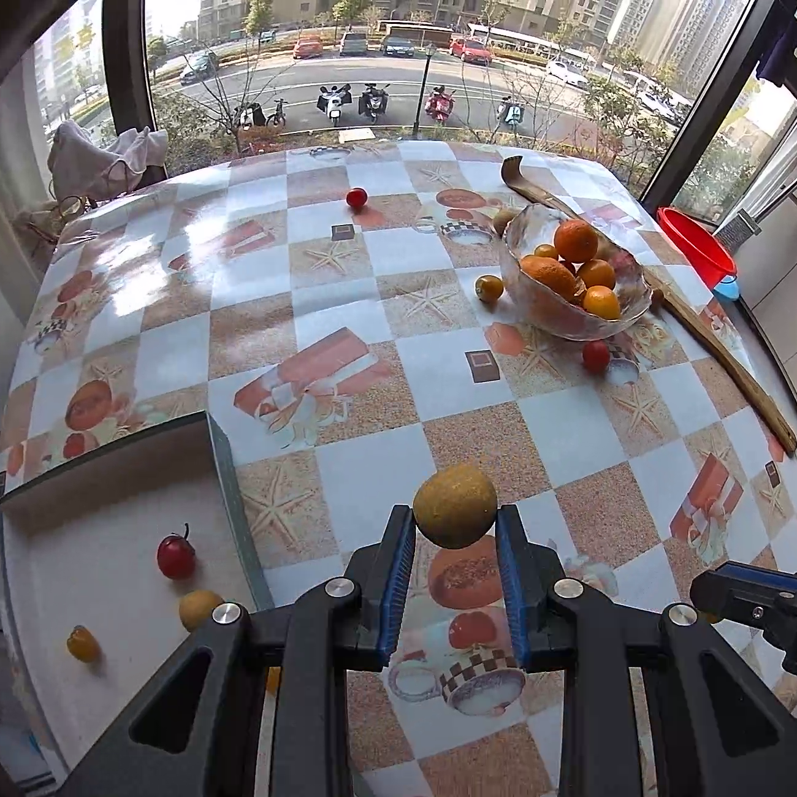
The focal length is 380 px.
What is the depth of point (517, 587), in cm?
8.3
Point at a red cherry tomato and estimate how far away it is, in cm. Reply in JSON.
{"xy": [596, 355], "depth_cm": 26.6}
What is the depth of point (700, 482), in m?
0.255
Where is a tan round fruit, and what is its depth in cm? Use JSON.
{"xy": [457, 504], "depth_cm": 11.1}
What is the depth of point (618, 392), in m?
0.276
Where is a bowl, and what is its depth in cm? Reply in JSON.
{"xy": [542, 308], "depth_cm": 25.0}
